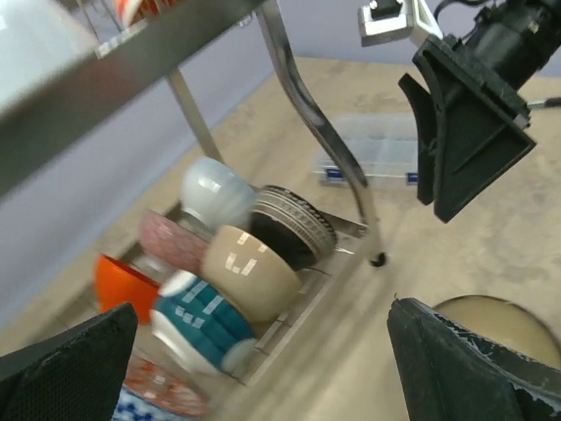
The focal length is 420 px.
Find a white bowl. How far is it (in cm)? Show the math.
Position in the image: (217, 194)
Edge pixels: (197, 226), (234, 173)
Apparent size = sqrt((234 - 197)^2 + (226 - 173)^2) = 65 px
True size ≈ 7.9 cm
Distance from the camera = focal length * true size / apparent size = 420 * 7.9 / 65 = 51.0 cm
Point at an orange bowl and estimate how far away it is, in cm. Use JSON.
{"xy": [125, 285], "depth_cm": 44.9}
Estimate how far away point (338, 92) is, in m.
0.821
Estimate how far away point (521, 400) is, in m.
0.074
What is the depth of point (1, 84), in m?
0.179
